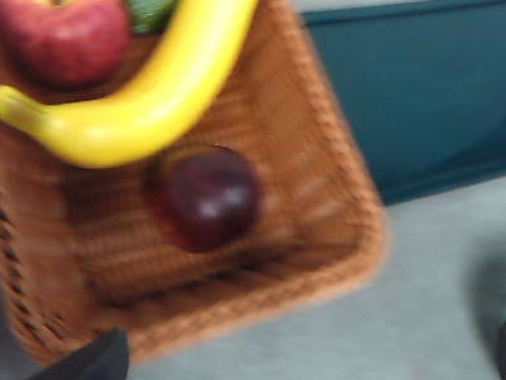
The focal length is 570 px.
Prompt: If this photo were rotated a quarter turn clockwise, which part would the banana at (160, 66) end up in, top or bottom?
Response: top

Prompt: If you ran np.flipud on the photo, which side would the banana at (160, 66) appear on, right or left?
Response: left

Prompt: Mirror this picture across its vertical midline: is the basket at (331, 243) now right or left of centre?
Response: left

